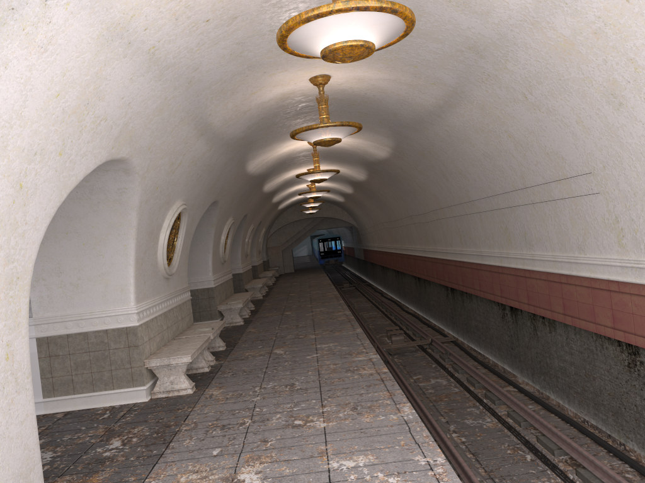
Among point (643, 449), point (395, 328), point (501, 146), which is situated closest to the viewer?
point (643, 449)

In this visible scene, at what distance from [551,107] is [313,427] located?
4.12m

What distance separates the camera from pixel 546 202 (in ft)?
24.2

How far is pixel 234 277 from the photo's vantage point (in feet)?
62.8

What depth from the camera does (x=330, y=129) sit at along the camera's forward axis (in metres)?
7.32

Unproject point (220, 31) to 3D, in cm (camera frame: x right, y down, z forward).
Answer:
(-93, -192, 509)

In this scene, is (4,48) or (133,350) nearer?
(4,48)

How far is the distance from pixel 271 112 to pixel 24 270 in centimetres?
528

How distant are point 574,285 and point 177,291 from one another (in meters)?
6.13

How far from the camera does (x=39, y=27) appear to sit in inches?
129

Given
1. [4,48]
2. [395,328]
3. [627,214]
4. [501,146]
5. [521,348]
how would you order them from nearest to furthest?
[4,48] → [627,214] → [501,146] → [521,348] → [395,328]

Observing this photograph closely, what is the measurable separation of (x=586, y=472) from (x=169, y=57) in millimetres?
5819

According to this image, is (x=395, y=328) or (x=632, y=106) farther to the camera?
(x=395, y=328)

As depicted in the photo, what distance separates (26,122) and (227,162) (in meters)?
6.47

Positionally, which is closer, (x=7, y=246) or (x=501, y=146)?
(x=7, y=246)

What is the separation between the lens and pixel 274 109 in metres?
8.74

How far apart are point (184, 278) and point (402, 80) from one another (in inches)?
207

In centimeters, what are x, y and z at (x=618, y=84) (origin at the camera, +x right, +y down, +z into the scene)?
(253, -135, 478)

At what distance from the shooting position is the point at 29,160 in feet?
13.0

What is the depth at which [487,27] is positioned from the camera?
209 inches

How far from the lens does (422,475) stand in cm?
406

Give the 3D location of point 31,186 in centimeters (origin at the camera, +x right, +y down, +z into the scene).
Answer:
(-216, -41, 414)

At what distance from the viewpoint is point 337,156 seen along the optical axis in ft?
48.9
